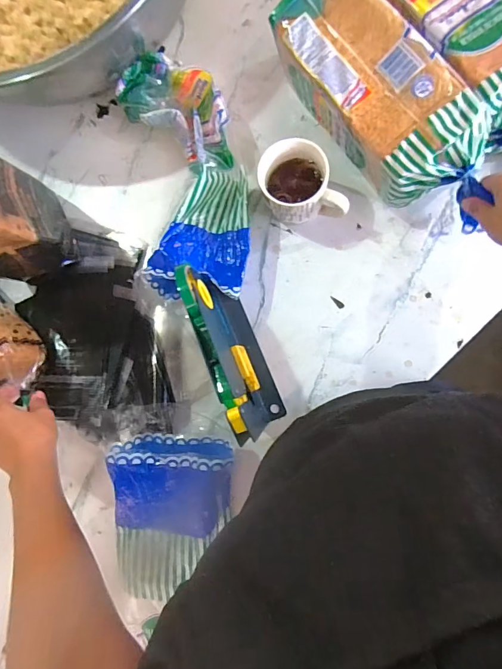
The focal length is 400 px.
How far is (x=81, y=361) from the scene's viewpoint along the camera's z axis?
0.59 meters

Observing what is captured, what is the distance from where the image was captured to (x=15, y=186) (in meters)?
0.52

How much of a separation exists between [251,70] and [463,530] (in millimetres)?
641

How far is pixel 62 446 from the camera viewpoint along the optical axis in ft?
2.00

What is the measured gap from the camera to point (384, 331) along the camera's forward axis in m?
0.54

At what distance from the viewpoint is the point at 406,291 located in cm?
54.0

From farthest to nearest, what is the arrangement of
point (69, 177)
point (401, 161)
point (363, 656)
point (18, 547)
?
point (69, 177), point (401, 161), point (18, 547), point (363, 656)

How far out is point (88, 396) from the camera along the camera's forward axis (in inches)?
23.05

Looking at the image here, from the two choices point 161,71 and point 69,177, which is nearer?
point 161,71

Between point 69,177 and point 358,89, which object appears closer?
point 358,89

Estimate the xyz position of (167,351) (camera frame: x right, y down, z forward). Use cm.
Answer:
(-12.2, 2.5, 58.0)

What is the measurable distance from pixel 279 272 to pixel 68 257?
324mm

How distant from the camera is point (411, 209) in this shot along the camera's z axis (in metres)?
0.55

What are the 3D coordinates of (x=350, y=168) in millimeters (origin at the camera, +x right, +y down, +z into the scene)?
(140, -233, 557)

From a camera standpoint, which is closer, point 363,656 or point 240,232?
point 363,656

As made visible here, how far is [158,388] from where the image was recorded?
21.76 inches

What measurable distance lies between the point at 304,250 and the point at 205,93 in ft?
0.90

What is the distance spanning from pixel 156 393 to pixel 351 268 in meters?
0.32

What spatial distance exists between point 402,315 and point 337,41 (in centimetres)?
34.5

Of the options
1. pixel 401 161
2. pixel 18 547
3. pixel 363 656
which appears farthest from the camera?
pixel 401 161

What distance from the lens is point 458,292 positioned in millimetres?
529

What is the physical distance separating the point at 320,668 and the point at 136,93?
26.34 inches

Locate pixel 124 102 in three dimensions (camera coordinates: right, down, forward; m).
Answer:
(-0.184, -0.340, 0.580)
